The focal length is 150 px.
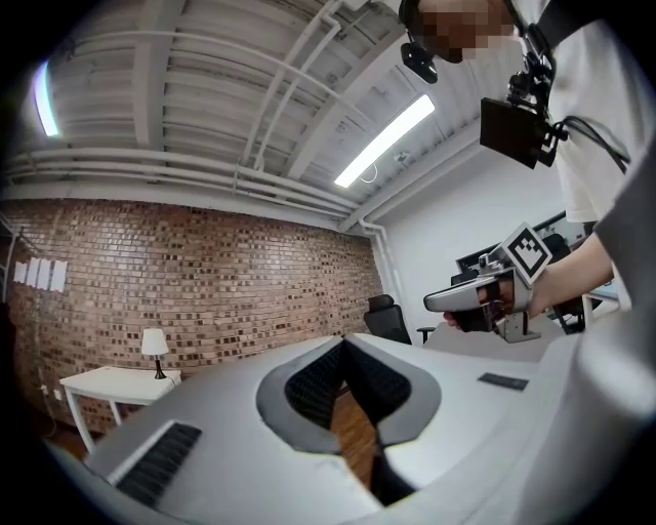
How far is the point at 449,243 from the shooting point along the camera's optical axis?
1901 millimetres

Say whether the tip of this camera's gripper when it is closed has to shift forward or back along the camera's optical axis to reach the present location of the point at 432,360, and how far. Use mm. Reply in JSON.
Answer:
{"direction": "back", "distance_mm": 50}

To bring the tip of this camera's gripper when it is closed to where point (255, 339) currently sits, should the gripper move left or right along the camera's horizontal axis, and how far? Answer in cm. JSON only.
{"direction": "left", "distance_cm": 77.6}

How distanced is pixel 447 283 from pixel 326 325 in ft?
5.77

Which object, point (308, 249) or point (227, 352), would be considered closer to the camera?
point (227, 352)

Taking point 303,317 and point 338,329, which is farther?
point 338,329

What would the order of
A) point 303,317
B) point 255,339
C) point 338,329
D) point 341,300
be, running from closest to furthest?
point 255,339, point 303,317, point 338,329, point 341,300

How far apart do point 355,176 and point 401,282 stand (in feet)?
5.80

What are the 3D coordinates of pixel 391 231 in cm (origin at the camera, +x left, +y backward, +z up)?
(-95.3, -258.6, 47.6)

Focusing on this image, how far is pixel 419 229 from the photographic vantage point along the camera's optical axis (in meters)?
2.22

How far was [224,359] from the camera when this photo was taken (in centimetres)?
104.3

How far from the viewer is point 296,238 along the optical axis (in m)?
1.99

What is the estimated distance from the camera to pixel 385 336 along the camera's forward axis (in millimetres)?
1513

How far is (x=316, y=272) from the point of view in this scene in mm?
1996

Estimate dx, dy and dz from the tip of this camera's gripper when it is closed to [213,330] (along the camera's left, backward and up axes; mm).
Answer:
(1088, -967, -584)

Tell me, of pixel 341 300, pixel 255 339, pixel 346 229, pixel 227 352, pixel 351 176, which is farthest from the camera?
pixel 346 229

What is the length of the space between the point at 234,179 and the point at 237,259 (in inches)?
32.14

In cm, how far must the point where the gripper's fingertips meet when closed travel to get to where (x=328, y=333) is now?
188.3

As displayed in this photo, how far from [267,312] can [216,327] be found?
500mm

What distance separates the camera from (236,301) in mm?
1293

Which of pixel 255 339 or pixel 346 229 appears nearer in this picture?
pixel 255 339

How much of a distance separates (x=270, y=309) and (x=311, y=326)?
0.52 meters

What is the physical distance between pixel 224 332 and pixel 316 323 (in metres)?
0.97

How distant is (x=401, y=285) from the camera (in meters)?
2.39

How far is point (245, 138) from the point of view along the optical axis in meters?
1.27

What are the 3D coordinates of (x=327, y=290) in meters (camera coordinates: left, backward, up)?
(0.115, -2.003, -0.425)

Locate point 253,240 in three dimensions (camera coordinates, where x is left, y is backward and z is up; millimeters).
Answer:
(930, -1612, 204)
